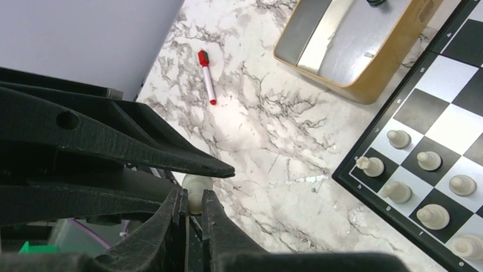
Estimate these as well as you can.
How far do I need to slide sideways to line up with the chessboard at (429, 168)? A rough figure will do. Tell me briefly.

Roughly 187 mm to the right for the chessboard.

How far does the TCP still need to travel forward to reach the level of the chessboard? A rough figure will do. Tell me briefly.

The chessboard: 78 mm.

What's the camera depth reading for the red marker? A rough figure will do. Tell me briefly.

It's 534 mm away.

